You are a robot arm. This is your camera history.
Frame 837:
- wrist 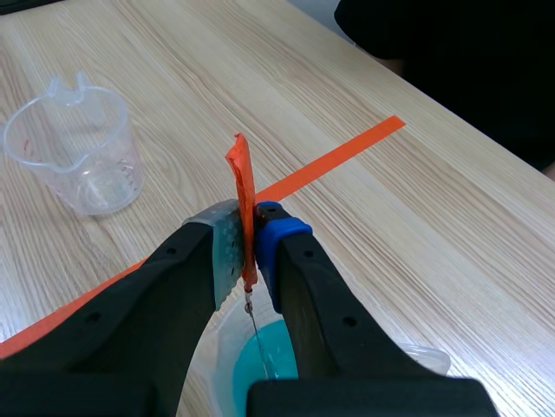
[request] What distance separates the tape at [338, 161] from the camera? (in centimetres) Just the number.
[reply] 36.8
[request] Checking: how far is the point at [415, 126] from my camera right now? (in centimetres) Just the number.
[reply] 40.0
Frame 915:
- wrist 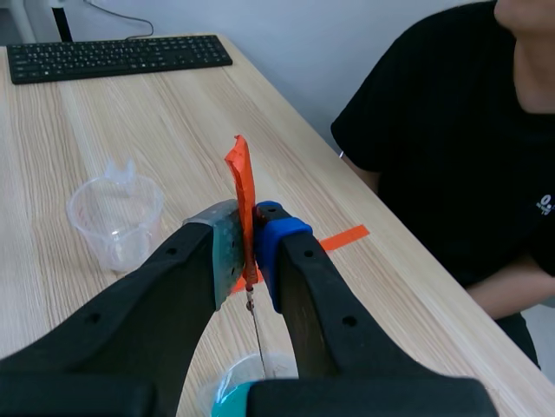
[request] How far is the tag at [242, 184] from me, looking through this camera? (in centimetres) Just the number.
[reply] 11.2
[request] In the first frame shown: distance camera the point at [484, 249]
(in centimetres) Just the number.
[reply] 31.2
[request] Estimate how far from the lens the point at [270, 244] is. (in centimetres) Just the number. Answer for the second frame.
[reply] 10.4
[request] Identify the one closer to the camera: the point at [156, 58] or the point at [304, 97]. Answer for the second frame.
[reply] point at [156, 58]
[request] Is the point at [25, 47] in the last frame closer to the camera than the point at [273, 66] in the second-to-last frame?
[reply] no
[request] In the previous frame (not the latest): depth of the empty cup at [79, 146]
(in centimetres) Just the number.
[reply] 35.1
